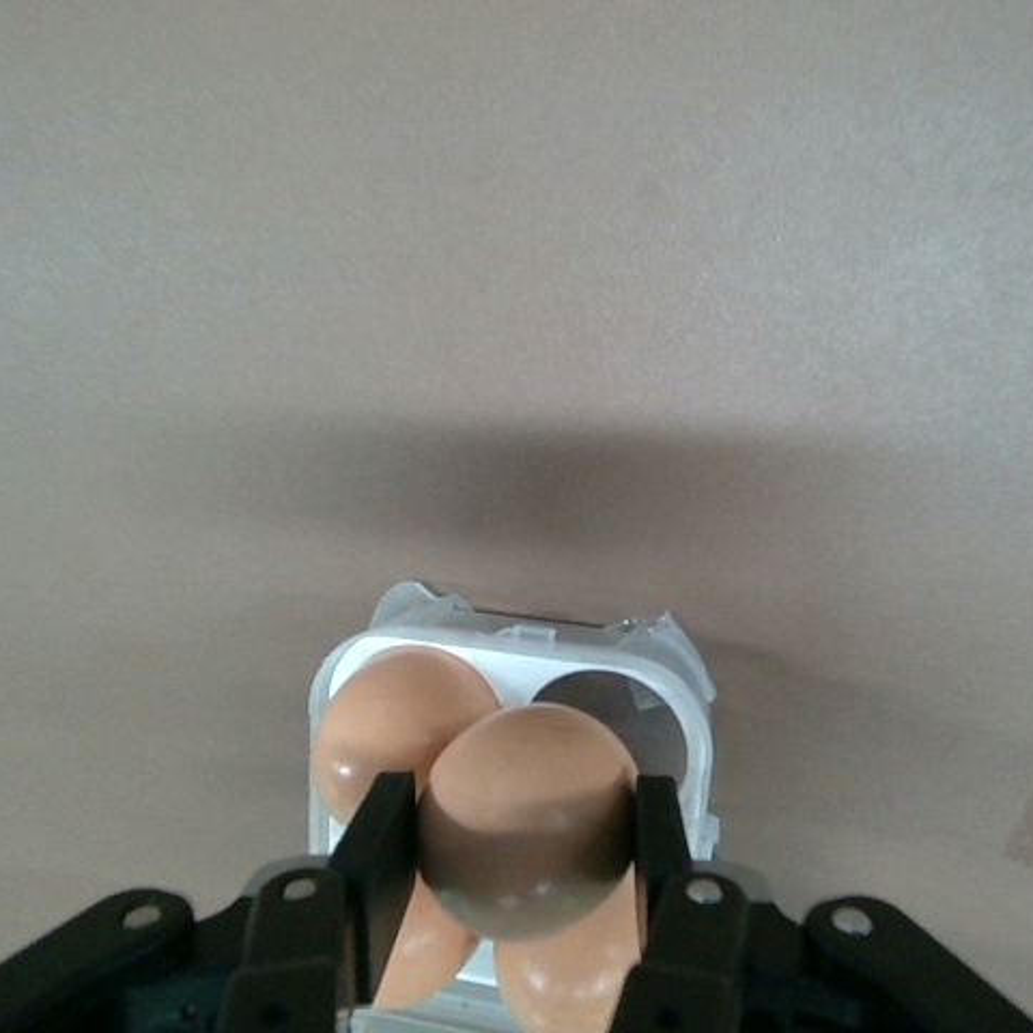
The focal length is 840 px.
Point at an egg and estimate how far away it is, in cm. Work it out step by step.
Location: (524, 816)
Endpoints: (527, 706), (527, 937)
Size in the image = 937 - 706 = 231 px
Actual size: about 4.0 cm
Depth = focal length * actual size / size in the image = 840 * 4.0 / 231 = 14.5 cm
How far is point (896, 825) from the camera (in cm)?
22.6
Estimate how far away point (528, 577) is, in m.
0.233
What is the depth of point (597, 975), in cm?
18.6
